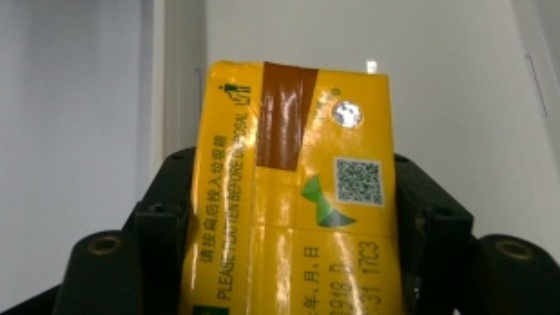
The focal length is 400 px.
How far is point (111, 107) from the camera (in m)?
0.20
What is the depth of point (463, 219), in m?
0.07
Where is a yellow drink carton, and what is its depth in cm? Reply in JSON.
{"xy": [290, 295], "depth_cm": 7.0}
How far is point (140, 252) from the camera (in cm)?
6.9
